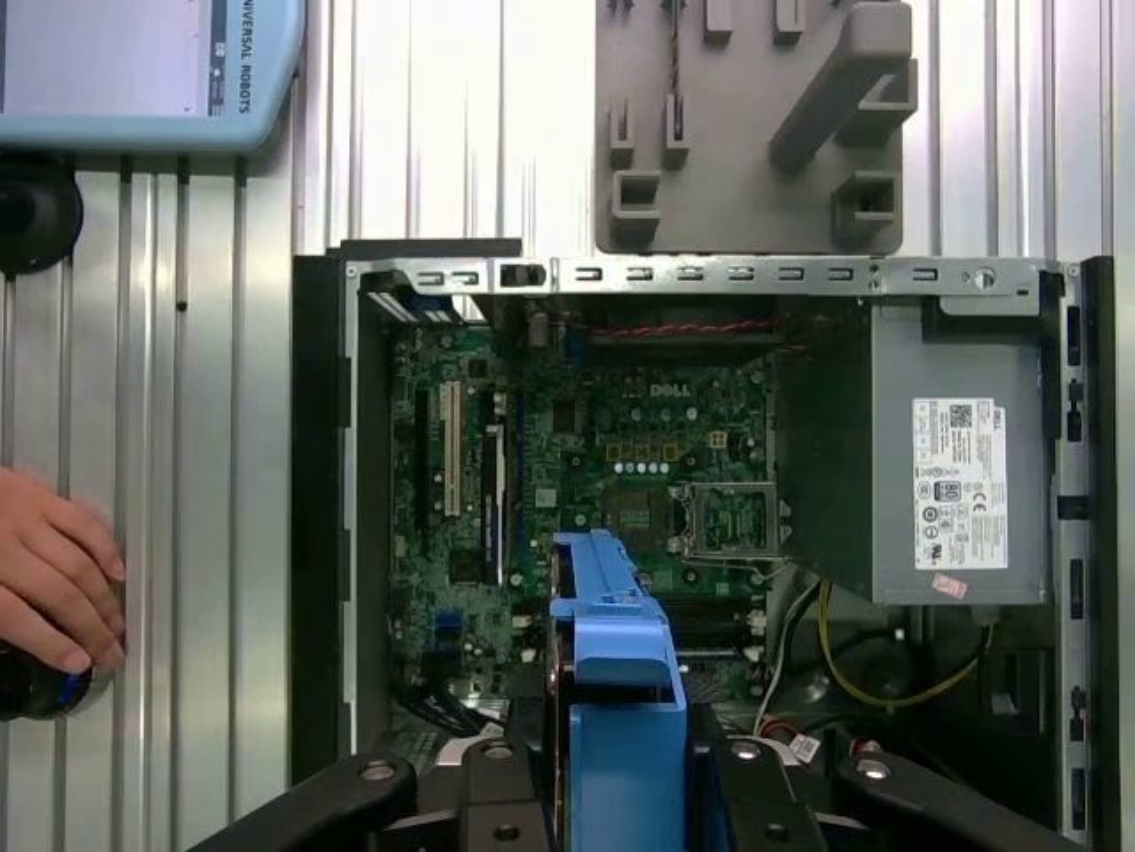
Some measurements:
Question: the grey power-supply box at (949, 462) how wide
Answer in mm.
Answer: 149 millimetres.

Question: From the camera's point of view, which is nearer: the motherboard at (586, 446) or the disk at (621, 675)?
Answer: The disk.

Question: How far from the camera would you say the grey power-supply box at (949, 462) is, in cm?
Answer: 31.8 centimetres.

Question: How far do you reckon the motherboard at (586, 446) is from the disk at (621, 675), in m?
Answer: 0.332 metres.

